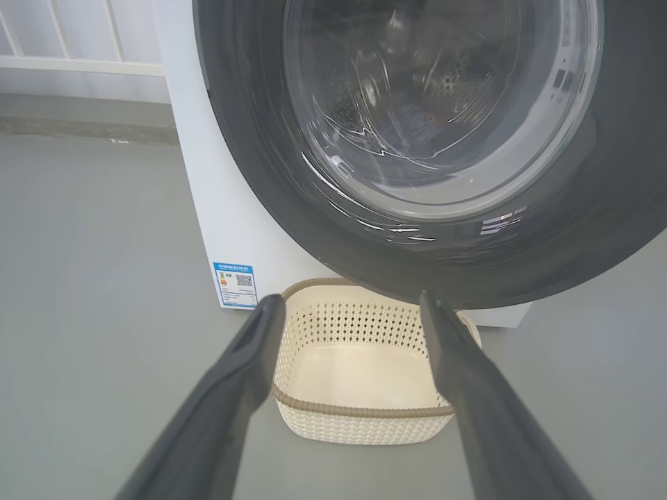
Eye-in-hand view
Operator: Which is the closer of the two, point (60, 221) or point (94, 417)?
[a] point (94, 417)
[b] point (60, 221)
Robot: a
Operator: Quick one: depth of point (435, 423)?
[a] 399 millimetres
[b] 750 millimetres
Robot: a
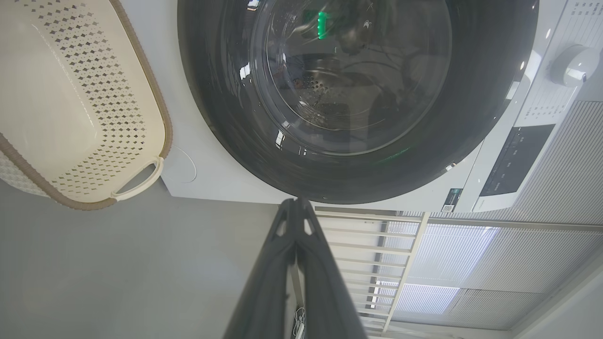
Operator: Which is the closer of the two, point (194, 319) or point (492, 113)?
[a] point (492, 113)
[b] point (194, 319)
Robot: a
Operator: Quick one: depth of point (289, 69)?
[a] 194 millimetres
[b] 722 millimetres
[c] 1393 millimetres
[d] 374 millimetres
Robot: d
